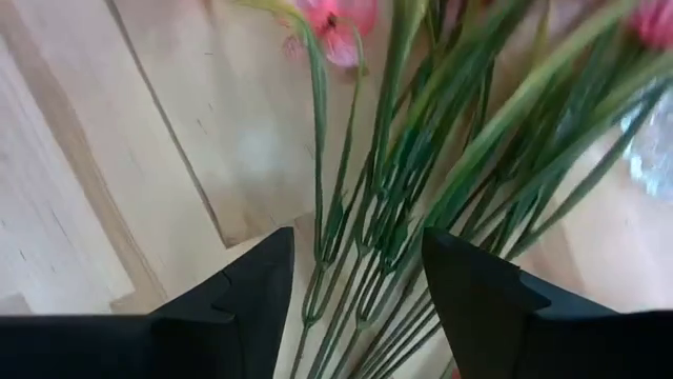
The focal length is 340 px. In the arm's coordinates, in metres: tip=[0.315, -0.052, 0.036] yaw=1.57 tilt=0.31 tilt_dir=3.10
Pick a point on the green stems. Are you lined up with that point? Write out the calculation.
Green stems: at (384, 205)
Going straight down, the gripper lands at: (357, 223)
Offset right in the picture ≈ 0.011 m
Offset up in the picture ≈ 0.008 m
Picture right, in the arm's axes = (cos(yaw), sin(yaw)) = (cos(1.57), sin(1.57)) = (0.001, 1.000)
Picture up, in the arm's axes = (-sin(yaw), cos(yaw)) = (-1.000, 0.001)
Move = offset right · picture right + offset up · picture up = 0.011 · (0.001, 1.000) + 0.008 · (-1.000, 0.001) = (-0.008, 0.011) m
New position = tip + move = (0.315, -0.052) + (-0.008, 0.011) = (0.307, -0.041) m
Length of the move = √((-0.008)² + 0.011²) = 0.014 m
Lined up (within 0.02 m)? 0.014 < 0.02, so yes
